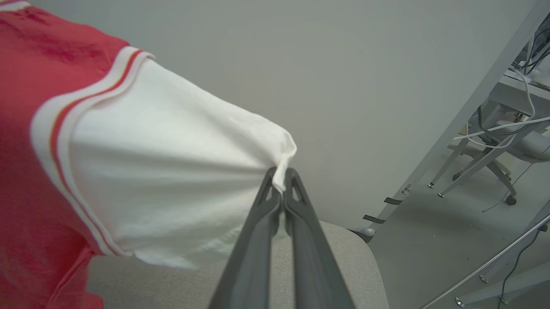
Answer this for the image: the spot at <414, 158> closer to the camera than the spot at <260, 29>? No.
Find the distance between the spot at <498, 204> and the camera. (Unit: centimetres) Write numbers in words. One hundred fifty-two centimetres.
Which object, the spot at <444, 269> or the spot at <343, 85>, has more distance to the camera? The spot at <444, 269>.
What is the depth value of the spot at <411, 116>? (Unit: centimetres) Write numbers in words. Forty-seven centimetres.
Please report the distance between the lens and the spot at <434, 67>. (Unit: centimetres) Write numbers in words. Forty-one centimetres.
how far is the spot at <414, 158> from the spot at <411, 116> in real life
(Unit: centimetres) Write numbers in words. Twelve centimetres.
